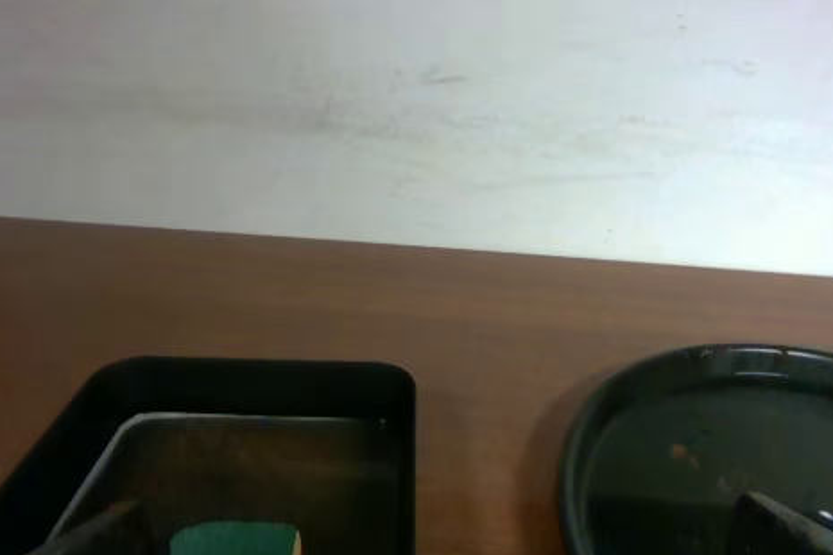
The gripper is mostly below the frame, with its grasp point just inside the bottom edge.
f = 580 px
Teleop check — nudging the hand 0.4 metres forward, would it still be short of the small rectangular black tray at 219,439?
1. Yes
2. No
2. No
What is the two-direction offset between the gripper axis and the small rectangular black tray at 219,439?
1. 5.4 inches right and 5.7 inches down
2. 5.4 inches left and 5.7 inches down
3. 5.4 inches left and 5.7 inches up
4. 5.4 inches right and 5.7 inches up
2. 5.4 inches left and 5.7 inches down
